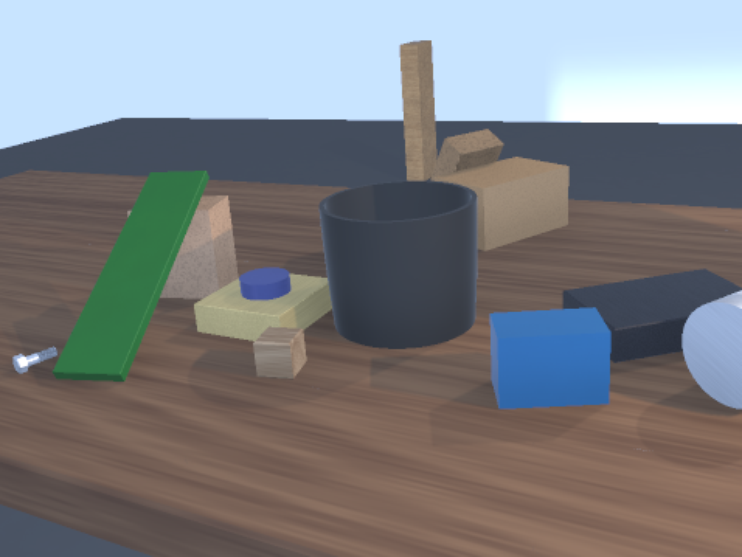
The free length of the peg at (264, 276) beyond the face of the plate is 0.4 inches.
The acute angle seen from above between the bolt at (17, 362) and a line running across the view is 45 degrees.
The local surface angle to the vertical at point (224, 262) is 0 degrees.
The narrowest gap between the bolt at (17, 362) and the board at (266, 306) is 3.3 inches.
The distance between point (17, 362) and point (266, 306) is 5.8 inches.
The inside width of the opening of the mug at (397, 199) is 3.4 inches.
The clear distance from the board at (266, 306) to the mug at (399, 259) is 0.3 inches.
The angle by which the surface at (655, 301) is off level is 0 degrees.
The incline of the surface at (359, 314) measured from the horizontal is 87 degrees.
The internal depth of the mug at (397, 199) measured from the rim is 2.9 inches.
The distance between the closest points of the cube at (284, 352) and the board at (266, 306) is 0.8 inches.
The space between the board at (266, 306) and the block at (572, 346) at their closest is 5.1 inches.
